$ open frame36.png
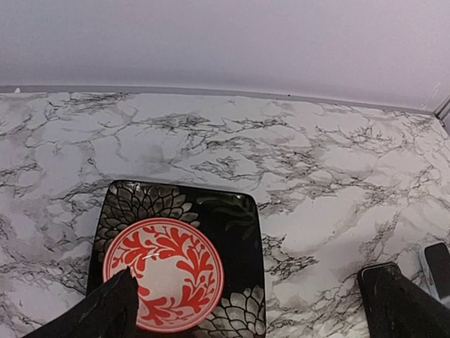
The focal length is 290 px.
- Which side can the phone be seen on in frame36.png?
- Right
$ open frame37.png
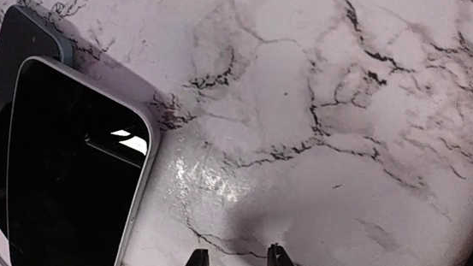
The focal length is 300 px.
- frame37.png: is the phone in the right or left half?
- Left
